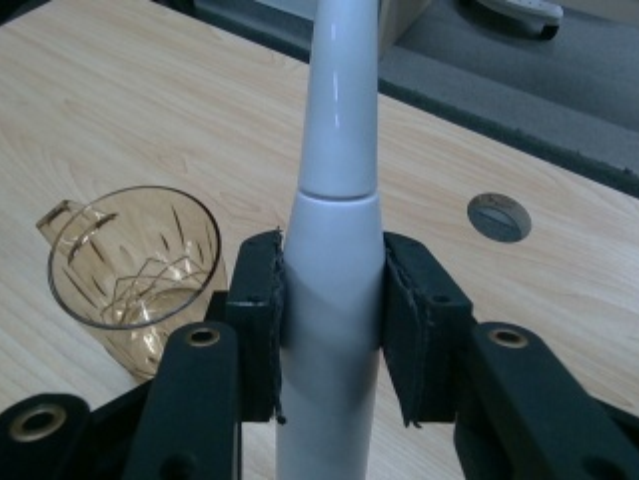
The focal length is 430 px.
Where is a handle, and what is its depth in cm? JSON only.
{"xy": [338, 249], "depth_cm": 8.6}
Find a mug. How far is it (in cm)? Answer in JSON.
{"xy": [132, 265], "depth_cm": 25.8}
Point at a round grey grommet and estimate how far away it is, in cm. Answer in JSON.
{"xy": [498, 217], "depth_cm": 34.0}
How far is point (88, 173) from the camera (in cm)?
35.2
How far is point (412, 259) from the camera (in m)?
0.090
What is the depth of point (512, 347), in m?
0.068
